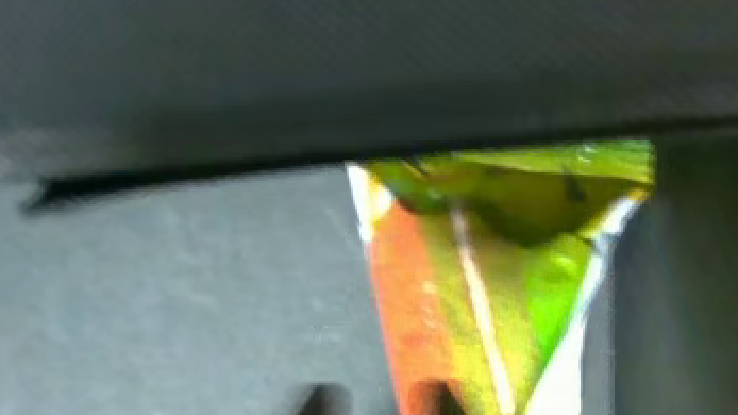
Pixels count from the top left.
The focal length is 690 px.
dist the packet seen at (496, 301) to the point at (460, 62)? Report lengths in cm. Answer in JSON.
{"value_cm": 6.2}

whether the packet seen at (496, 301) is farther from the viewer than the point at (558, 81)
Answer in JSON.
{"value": true}

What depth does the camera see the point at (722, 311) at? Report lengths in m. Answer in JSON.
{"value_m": 0.089}

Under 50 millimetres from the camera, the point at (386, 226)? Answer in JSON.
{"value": false}

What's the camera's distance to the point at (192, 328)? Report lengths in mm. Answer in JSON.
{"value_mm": 161}

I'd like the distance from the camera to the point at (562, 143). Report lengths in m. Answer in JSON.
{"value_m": 0.063}

